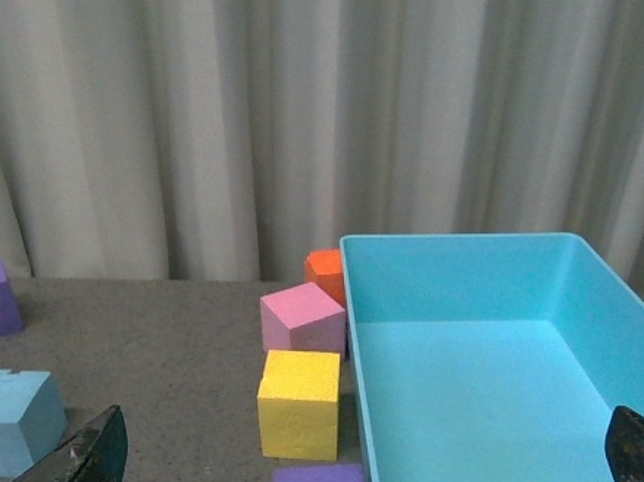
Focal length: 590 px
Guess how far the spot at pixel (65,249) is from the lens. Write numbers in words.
twenty-eight inches
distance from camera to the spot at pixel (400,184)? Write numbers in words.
twenty-eight inches
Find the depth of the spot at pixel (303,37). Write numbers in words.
twenty-five inches
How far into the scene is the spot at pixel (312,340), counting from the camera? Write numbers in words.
twenty-one inches
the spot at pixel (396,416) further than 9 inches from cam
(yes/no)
yes
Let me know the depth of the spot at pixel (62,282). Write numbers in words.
twenty-seven inches
